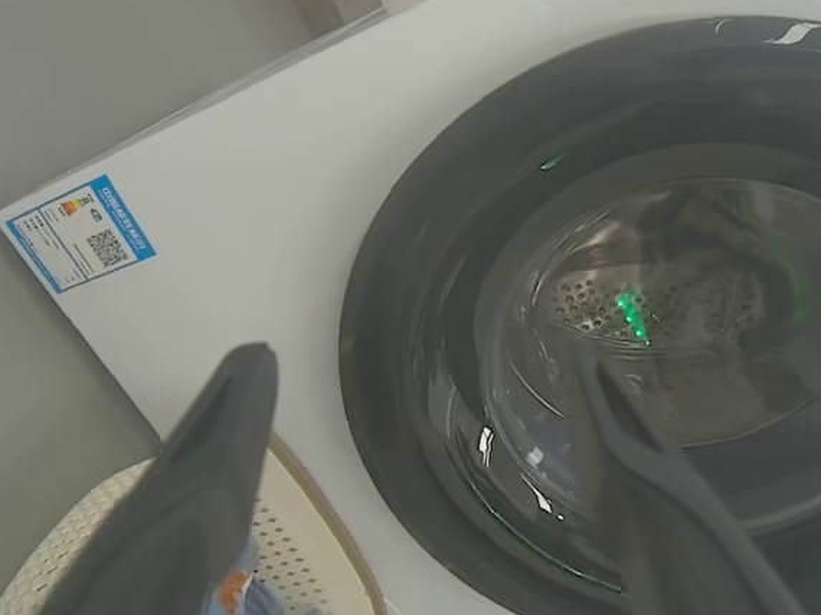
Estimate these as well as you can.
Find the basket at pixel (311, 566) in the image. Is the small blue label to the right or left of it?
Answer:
left
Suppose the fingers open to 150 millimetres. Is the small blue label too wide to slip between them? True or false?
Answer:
false
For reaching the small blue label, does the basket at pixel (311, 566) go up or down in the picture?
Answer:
up
